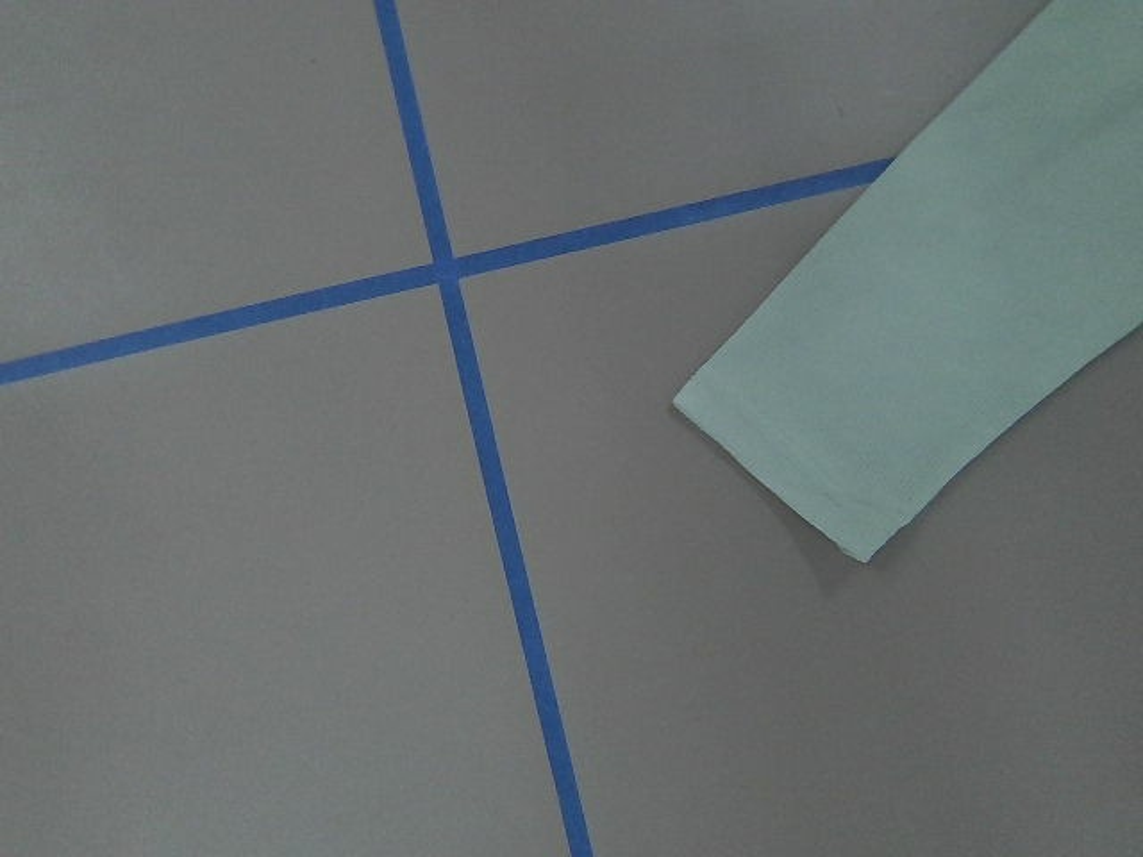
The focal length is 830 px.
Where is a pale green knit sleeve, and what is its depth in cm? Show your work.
Location: (983, 272)
Opposite edges: (880, 176), (1079, 366)
Apparent size = √((1079 - 880)² + (366 - 176)²) = 275 px
Physical size ≈ 13.3 cm
Depth = focal length × physical size / apparent size = 830 × 13.3 / 275 = 40.1 cm
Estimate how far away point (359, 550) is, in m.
0.390
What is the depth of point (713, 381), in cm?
39.7
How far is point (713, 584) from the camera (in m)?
0.393
